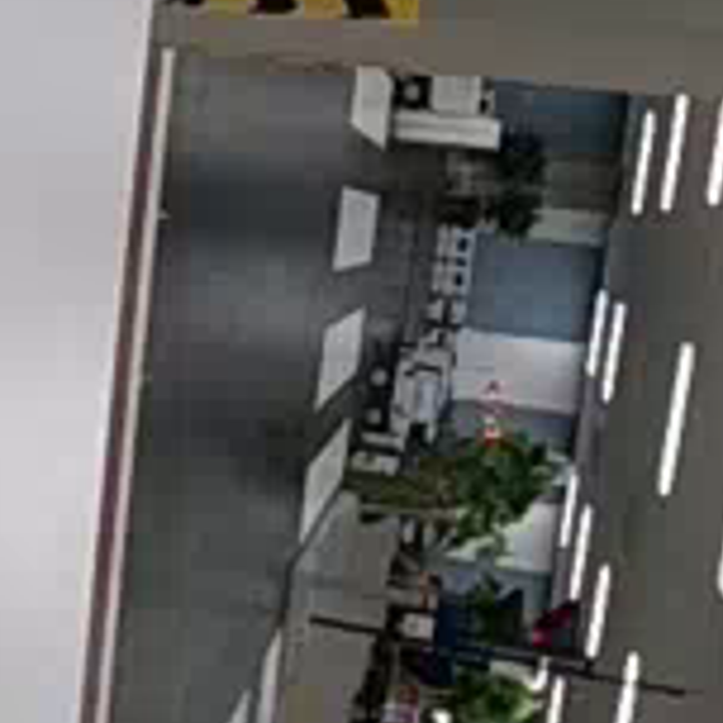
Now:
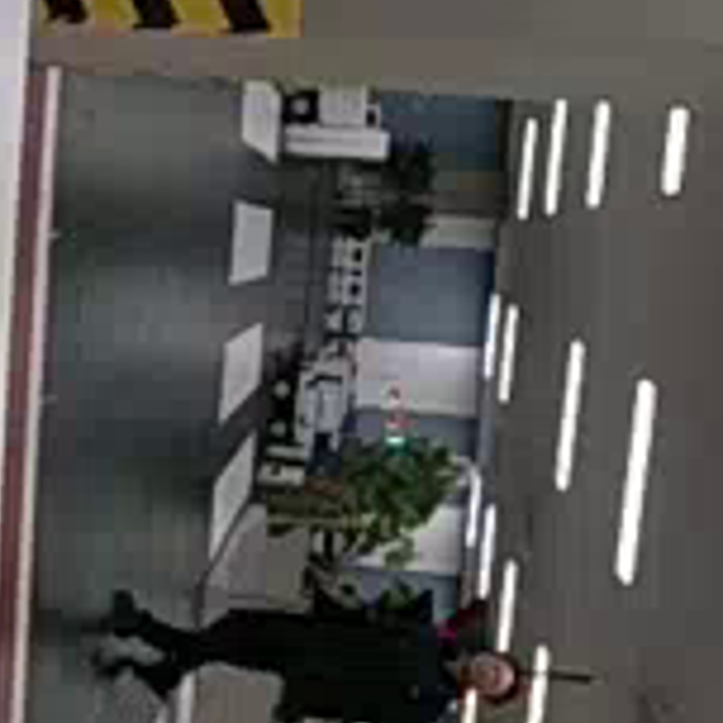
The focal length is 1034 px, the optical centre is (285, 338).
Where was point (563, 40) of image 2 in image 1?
[700, 33]
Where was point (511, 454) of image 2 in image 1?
[610, 454]
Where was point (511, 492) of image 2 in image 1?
[608, 493]
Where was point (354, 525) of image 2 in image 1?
[446, 518]
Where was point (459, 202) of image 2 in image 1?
[570, 195]
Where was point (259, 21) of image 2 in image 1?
[378, 6]
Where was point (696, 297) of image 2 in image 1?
out of view
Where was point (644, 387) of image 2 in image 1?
out of view
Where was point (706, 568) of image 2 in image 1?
out of view
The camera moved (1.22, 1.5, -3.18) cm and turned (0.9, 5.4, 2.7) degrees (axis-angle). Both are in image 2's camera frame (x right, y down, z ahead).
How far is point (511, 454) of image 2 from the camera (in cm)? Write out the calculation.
In image 1: (610, 454)
Lens distortion: small
Corrected for the turn = (610, 454) rotated by (-0.9, -5.4, -2.7) degrees = (512, 455)
Shift in x = 512 − 511 = 1 px, too small to triangulate
Estimated depth ≈ 900.2 cm
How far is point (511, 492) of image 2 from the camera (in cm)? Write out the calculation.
In image 1: (608, 493)
Lens distortion: small
Corrected for the turn = (608, 493) rotated by (-0.9, -5.4, -2.7) degrees = (512, 493)
Shift in x = 512 − 511 = 1 px, too small to triangulate
Estimated depth ≈ 901.4 cm
